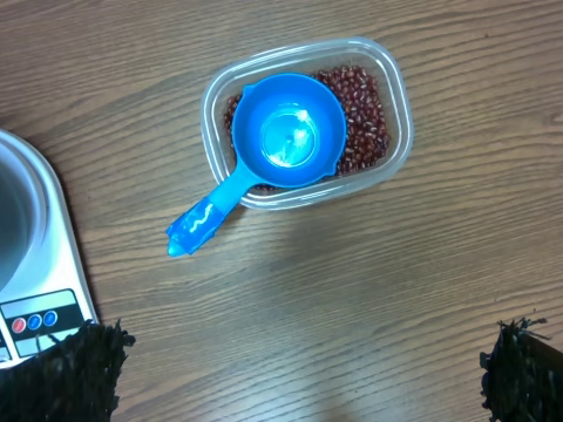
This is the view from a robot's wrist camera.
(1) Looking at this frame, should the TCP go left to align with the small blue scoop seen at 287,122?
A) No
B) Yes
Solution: B) Yes
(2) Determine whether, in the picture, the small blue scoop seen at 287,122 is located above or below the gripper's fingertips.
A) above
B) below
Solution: A) above
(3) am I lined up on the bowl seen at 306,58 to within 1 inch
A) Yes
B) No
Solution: B) No
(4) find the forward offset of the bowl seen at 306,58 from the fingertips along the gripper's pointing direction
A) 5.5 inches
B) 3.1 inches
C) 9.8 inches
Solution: C) 9.8 inches
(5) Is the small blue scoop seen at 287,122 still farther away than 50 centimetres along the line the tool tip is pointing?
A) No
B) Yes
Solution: A) No
